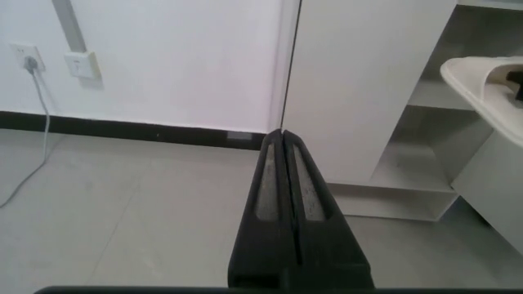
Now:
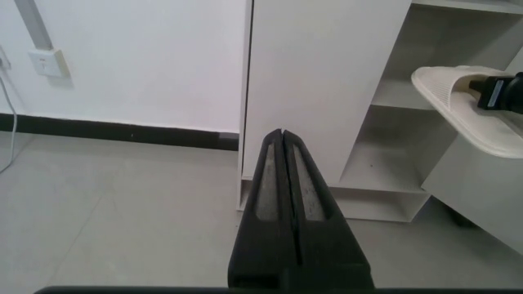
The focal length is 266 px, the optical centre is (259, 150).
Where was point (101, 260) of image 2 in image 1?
[136, 257]
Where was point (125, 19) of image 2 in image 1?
[157, 21]
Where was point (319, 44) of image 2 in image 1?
[360, 44]
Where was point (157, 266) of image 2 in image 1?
[190, 263]
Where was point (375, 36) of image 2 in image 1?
[416, 35]
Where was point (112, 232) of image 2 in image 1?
[144, 229]
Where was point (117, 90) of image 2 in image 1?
[146, 90]
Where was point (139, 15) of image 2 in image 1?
[171, 17]
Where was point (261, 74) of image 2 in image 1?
[300, 74]
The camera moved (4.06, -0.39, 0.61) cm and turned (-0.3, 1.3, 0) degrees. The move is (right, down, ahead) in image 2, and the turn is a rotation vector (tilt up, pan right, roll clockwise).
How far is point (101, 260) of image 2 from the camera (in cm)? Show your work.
Same point in image 1: (136, 257)
Lens distortion: small
With the camera's turn undone = (136, 257) rotated by (0.3, -1.3, 0) degrees = (129, 257)
Disparity in x = 129 - 101 = 28 px
Pixels from centre = 129 - 259 = -130 px
Depth = (focal length * move right - pixels from centre * move ahead) / disparity = (266 * 4.06 - (-130) * 0.61) / 28 = (1079.96 - (-79.3)) / 28 = 1159.26 / 28 = 41.4 cm
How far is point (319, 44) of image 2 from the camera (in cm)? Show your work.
Same point in image 1: (360, 44)
Lens distortion: small
With the camera's turn undone = (360, 44) rotated by (0.3, -1.3, 0) degrees = (353, 43)
Disparity in x = 353 - 319 = 34 px
Pixels from centre = 353 - 259 = 94 px
Depth = (focal length * move right - pixels from centre * move ahead) / disparity = (266 * 4.06 - 94 * 0.61) / 34 = (1079.96 - 57.34) / 34 = 1022.62 / 34 = 30.1 cm
